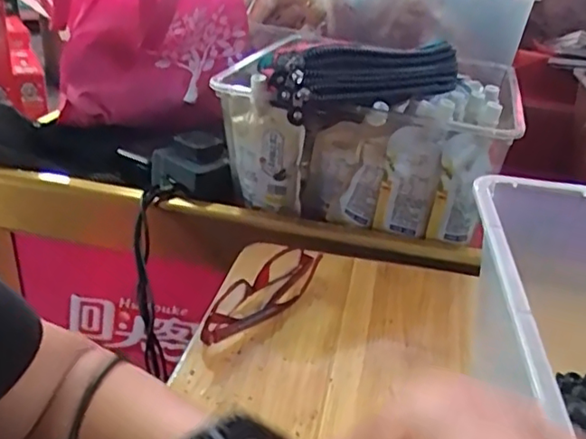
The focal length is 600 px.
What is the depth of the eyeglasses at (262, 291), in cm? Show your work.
Edge pixels: (200, 339), (322, 254)
Physical size ≈ 11.5 cm
Size in the image = √((322 - 200)² + (339 - 254)²) = 149 px
Depth = focal length · physical size / size in the image = 600 · 11.5 / 149 = 46.3 cm
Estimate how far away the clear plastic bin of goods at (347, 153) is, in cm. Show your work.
Edge pixels: (210, 86), (524, 133)
Physical size ≈ 31.4 cm
Size in the image = √((524 - 210)² + (133 - 86)²) = 317 px
Depth = focal length · physical size / size in the image = 600 · 31.4 / 317 = 59.4 cm
